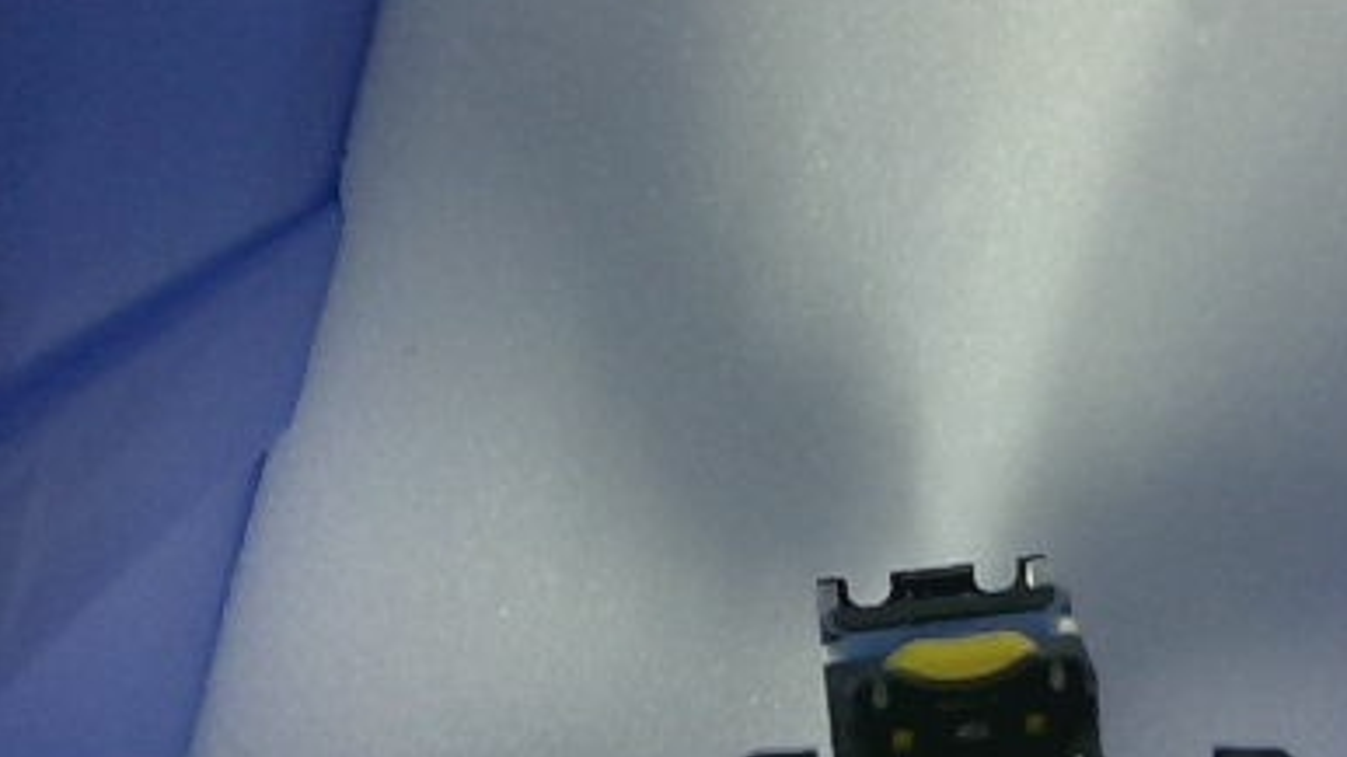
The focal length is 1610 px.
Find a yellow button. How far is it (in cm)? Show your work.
Pixel: (975, 661)
Endpoints: (888, 668), (1033, 653)
Apparent size = sqrt((1033 - 888)^2 + (668 - 653)^2) = 146 px
Physical size ≈ 1.6 cm
Depth = focal length * physical size / apparent size = 1610 * 1.6 / 146 = 17.6 cm
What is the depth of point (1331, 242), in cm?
22.3
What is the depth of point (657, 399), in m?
0.222
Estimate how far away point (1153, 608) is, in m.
0.233
